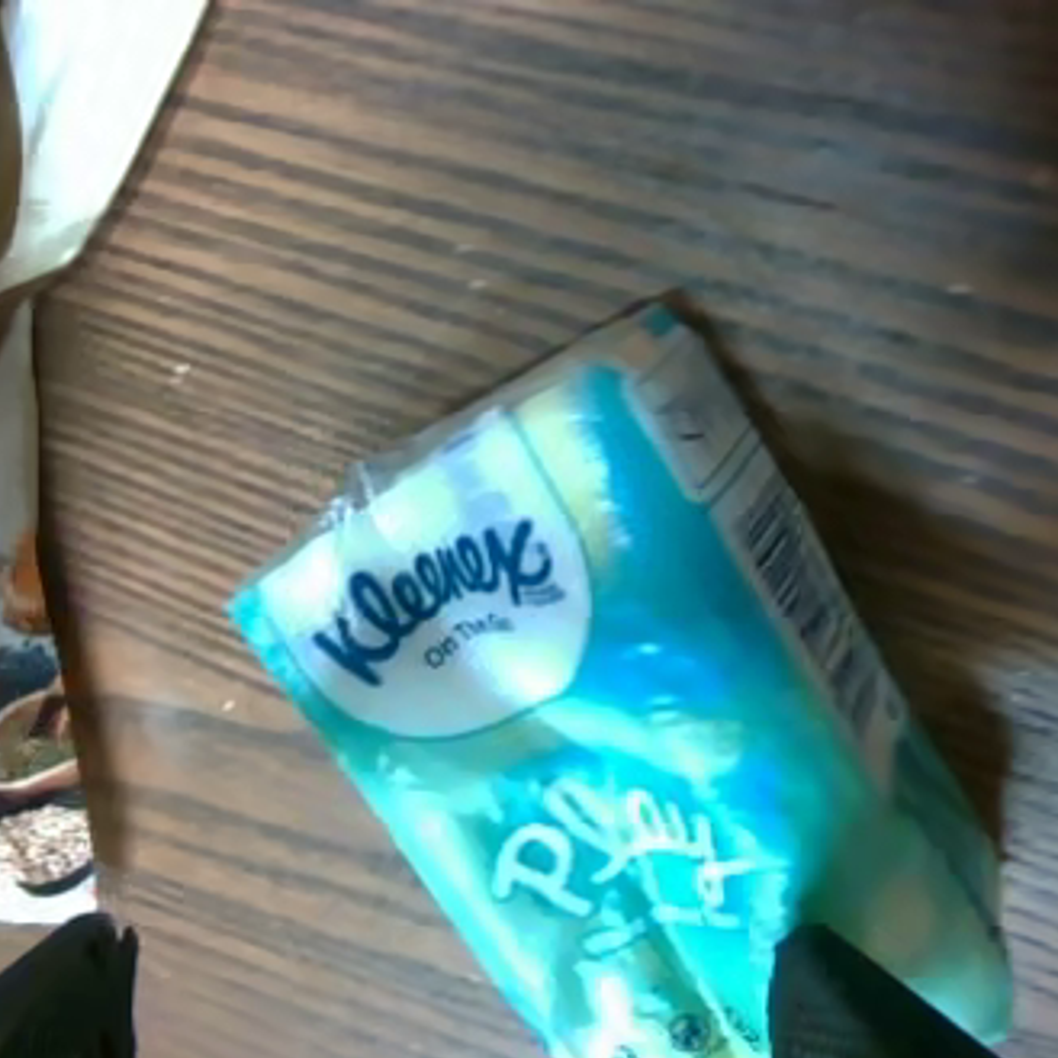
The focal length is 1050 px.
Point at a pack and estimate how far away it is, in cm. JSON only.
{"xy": [622, 773], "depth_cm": 10.0}
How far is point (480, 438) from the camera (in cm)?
9.2
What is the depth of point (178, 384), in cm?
13.4
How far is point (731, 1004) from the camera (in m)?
0.108
